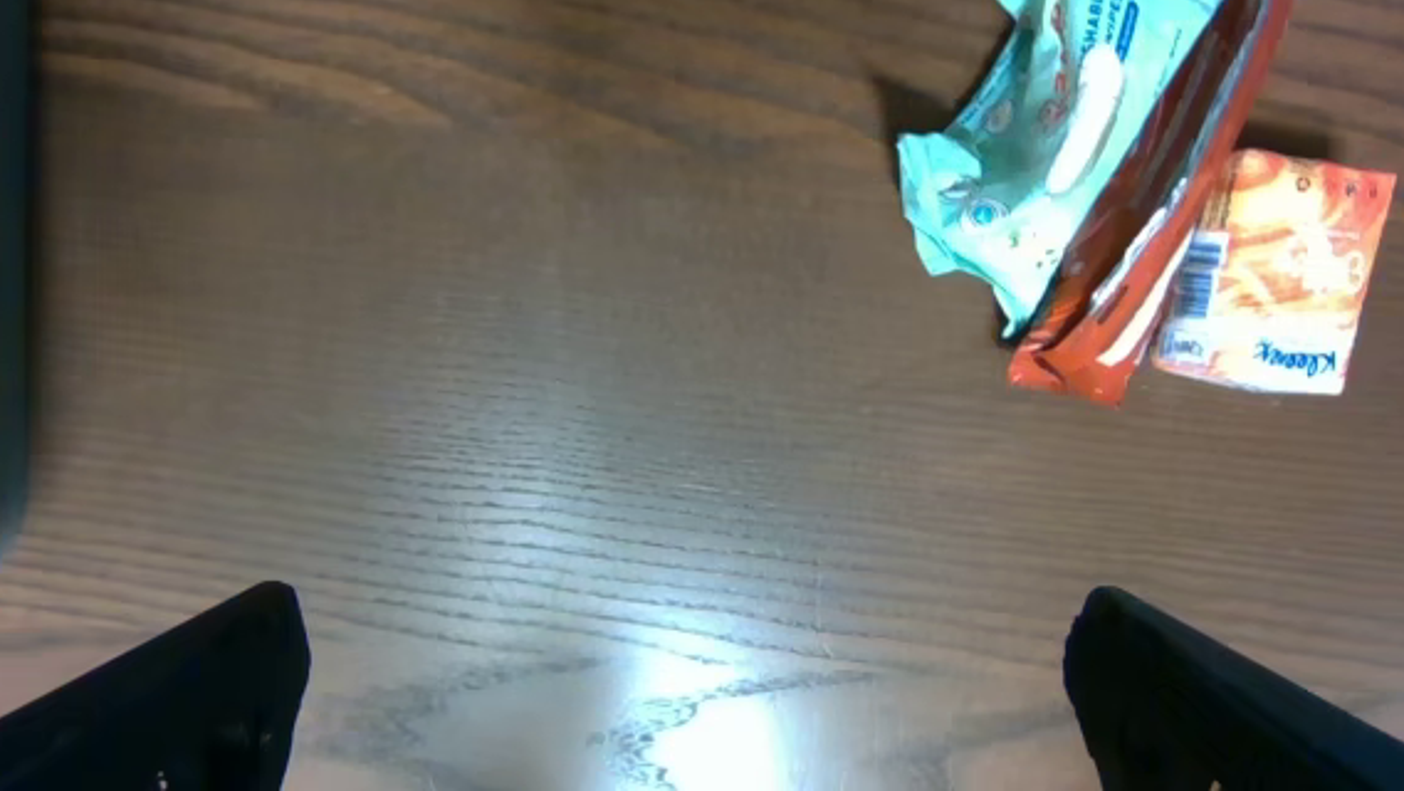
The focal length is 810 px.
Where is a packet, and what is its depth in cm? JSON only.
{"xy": [1276, 270], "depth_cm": 25.0}
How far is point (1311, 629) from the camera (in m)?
0.300
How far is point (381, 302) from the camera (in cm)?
27.2
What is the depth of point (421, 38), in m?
0.261
